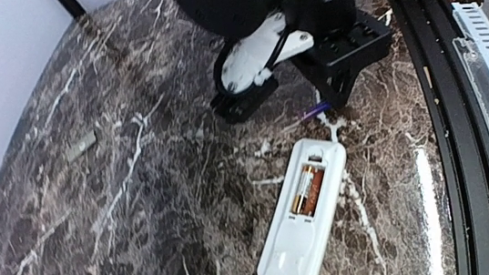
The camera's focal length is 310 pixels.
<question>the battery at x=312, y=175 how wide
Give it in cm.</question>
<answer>1.9 cm</answer>
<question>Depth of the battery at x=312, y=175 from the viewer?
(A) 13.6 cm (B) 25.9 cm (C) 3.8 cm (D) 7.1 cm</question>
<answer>(B)</answer>
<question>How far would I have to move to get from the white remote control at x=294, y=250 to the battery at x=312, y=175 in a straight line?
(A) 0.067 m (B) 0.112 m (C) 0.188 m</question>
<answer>(A)</answer>
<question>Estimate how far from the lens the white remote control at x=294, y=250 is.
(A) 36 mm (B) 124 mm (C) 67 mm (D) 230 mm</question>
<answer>(D)</answer>
